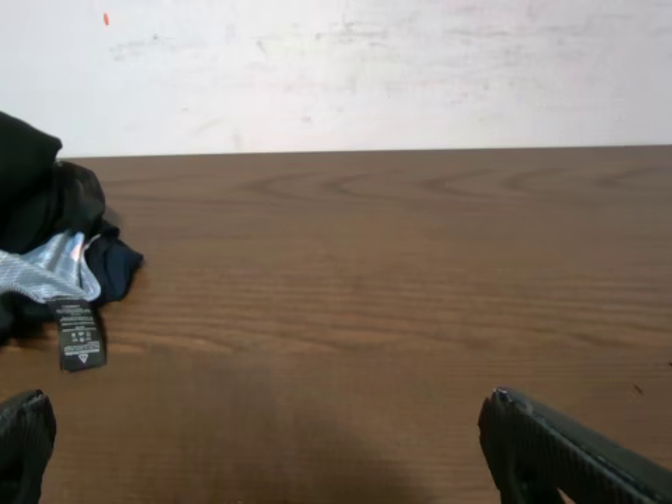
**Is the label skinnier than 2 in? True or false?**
true

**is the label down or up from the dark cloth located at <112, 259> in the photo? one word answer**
down

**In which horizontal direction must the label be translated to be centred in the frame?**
right

